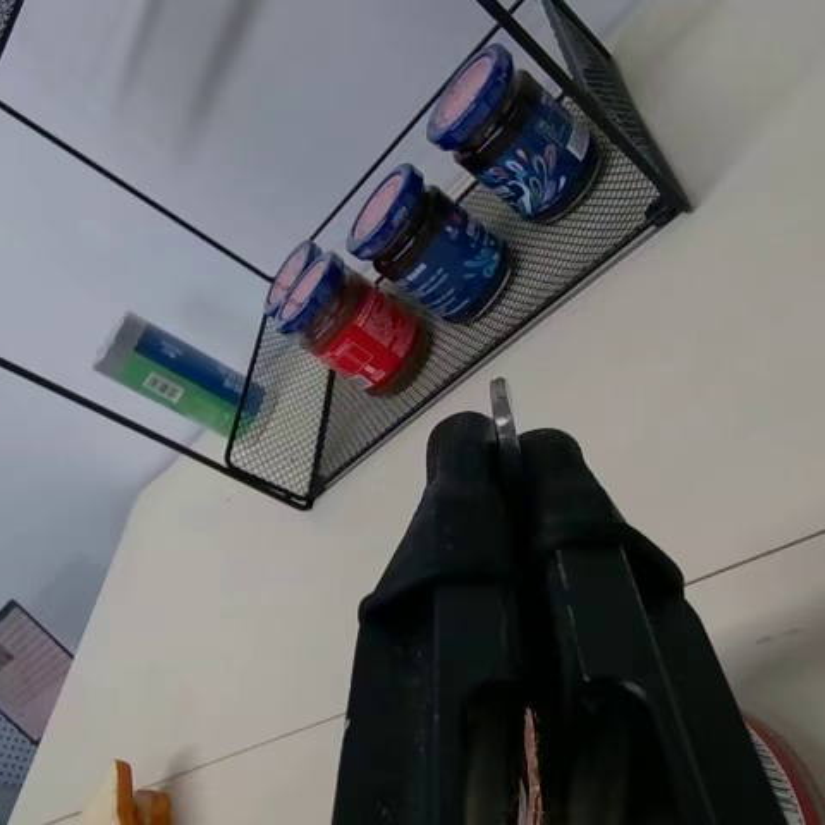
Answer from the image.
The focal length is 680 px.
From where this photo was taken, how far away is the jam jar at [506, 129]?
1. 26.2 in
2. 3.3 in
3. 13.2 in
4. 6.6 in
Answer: 3
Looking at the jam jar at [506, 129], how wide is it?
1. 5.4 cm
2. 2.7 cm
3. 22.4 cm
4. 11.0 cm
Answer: 1
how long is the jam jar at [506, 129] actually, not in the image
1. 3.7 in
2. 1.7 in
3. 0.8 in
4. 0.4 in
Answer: 1
